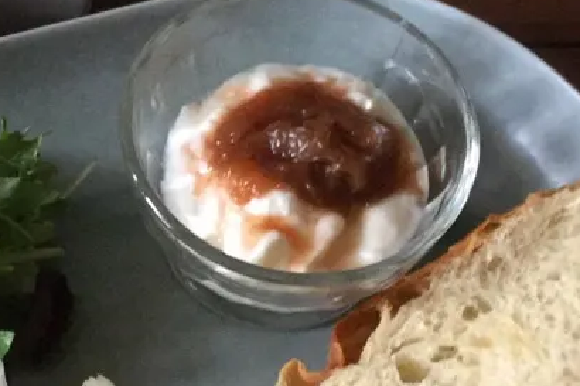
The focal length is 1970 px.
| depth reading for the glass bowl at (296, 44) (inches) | 21.4 |
